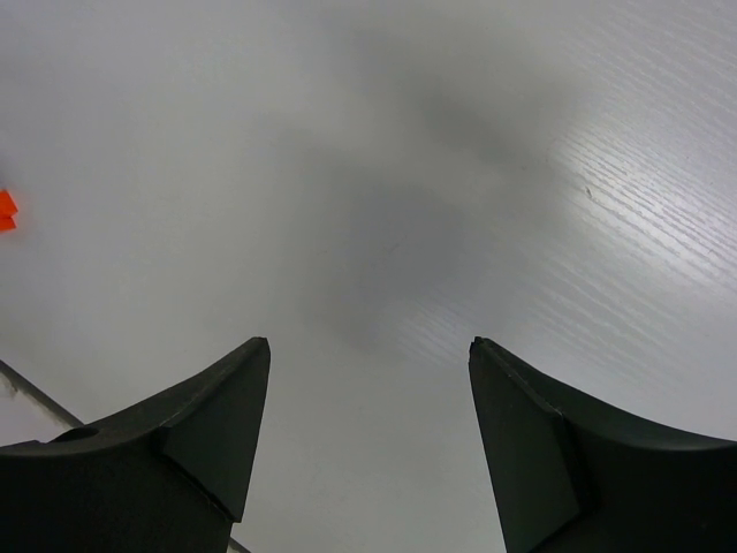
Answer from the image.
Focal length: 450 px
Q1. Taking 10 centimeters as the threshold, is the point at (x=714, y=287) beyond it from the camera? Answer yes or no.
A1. yes

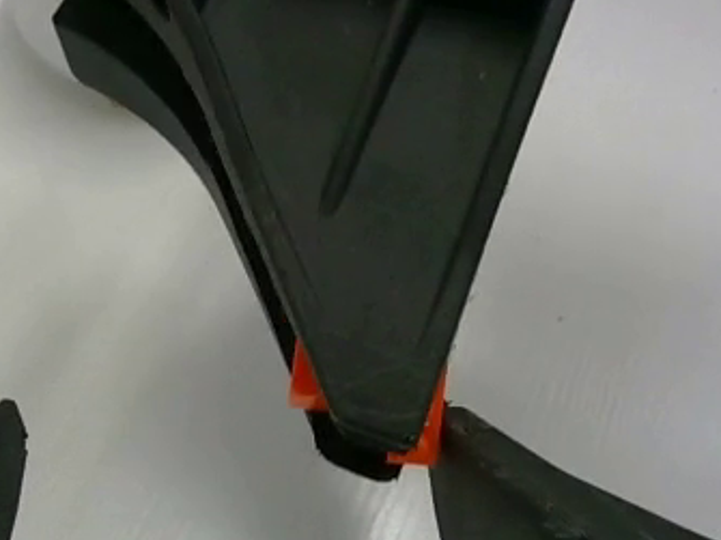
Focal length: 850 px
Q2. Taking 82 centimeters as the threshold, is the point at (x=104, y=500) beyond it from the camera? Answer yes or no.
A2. no

